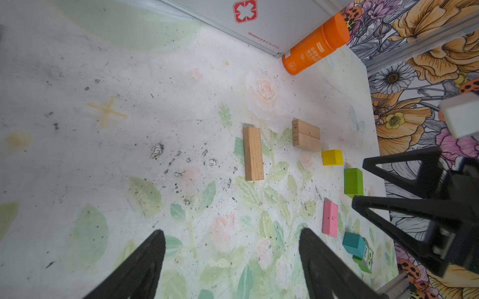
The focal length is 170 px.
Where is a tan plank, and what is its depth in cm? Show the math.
Pixel: (251, 133)
Endpoints: (252, 127), (254, 180)
Size in pixels = √((254 - 252)² + (180 - 127)²) = 53 px
Physical size ≈ 7.4 cm
Distance = focal length × physical size / size in pixels = 170 × 7.4 / 53 = 23.7 cm
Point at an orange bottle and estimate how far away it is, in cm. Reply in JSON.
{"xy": [330, 36], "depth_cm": 28.3}
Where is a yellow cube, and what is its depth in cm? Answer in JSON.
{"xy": [331, 156], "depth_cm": 36.4}
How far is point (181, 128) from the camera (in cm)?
20.9
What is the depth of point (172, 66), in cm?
21.7
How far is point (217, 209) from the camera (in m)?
0.218
